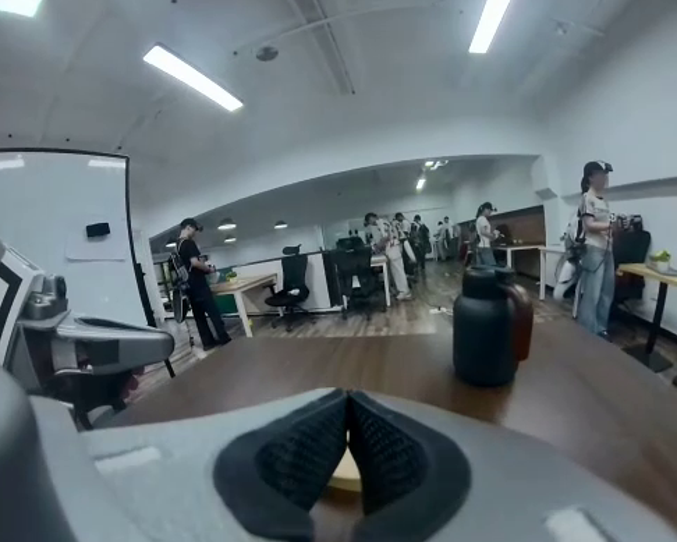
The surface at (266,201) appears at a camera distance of 5.05 m.
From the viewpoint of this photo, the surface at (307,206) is 5.04 m away.
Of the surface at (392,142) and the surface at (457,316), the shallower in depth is the surface at (457,316).
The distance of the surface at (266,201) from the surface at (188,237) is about 2.96 m.
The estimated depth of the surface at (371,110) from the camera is 2.67 m.
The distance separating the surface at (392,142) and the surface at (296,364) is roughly 3.11 m.
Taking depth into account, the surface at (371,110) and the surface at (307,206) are 2.78 m apart.
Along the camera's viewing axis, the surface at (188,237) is 2.40 m out.
